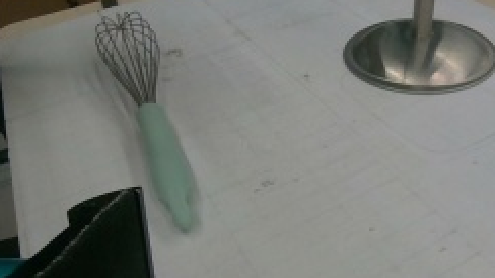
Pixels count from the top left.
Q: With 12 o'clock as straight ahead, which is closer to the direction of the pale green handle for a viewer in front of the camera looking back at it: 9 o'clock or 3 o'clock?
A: 3 o'clock
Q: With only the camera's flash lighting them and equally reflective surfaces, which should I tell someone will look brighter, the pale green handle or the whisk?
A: the pale green handle
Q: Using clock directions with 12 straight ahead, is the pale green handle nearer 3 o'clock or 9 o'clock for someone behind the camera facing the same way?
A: 9 o'clock
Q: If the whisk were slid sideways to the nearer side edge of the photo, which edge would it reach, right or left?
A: left
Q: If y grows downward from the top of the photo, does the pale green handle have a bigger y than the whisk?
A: yes
